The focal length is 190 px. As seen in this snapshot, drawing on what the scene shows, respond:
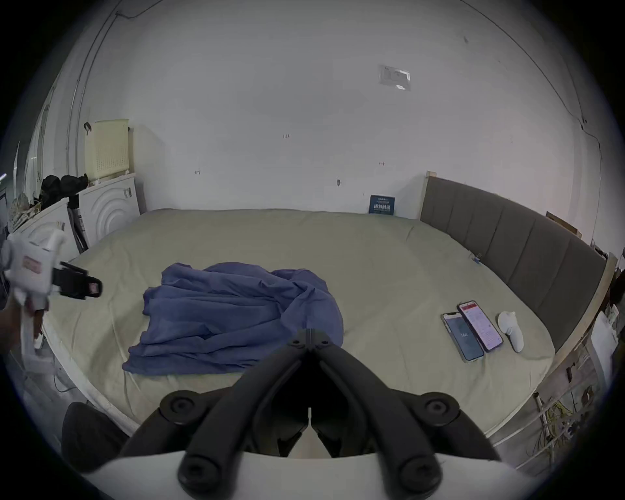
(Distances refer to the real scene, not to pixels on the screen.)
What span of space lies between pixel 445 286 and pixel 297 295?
17.55 inches

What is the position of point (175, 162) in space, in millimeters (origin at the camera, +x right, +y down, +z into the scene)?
(-1007, -648, 1015)

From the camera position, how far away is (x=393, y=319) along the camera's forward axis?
14.53 inches

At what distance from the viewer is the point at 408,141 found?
973 millimetres

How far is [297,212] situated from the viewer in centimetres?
108.8

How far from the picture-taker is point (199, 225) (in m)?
0.826

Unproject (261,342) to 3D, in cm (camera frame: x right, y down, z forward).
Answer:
(-9.0, 16.1, 29.1)

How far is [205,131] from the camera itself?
3.073 feet

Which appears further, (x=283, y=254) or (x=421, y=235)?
(x=421, y=235)

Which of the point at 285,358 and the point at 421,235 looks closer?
the point at 285,358

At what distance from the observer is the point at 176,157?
999 millimetres

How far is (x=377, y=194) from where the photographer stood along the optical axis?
3.759ft

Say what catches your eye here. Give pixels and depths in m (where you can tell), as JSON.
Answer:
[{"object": "white controller", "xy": [511, 330]}, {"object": "shirt", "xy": [230, 311], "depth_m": 0.315}, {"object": "grey padded headboard", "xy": [507, 243]}]

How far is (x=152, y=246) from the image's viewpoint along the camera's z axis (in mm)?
584

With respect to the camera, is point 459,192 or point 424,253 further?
point 459,192

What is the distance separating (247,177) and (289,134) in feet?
1.257

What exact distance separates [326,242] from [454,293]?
47.9cm

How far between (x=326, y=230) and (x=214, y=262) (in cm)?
49.0
